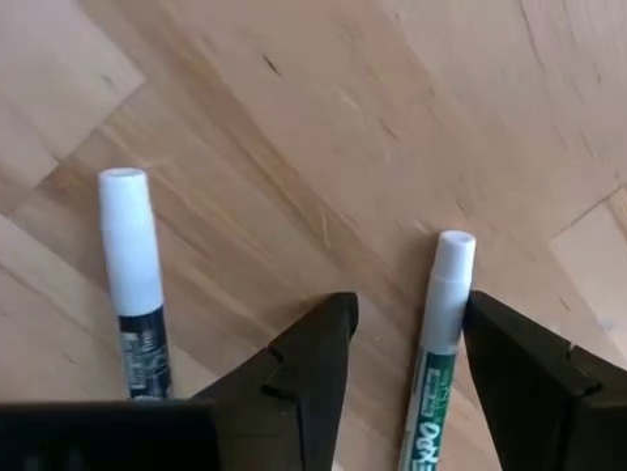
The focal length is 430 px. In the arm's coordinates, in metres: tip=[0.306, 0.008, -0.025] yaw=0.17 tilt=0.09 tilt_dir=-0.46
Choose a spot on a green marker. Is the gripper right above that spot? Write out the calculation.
Green marker: pixel (439, 343)
Spot straight below the gripper: (409, 308)
Offset right in the picture: about 0.004 m
Offset up in the picture: about 0.001 m
Picture right, in the arm's axes = (cos(yaw), sin(yaw)) = (cos(0.17), sin(0.17)) = (0.986, 0.169)
Picture up, in the arm's axes = (-sin(yaw), cos(yaw)) = (-0.169, 0.986)
Move = offset right * picture right + offset up * picture up = 0.004 * (0.986, 0.169) + 0.001 * (-0.169, 0.986) = (0.004, 0.002) m
Target = tip + move = (0.306, 0.008) + (0.004, 0.002) = (0.310, 0.010) m
Length of the move = sqrt(0.004^2 + 0.002^2) = 0.004 m
Lined up (within 0.02 m)? 0.004 < 0.02, so yes
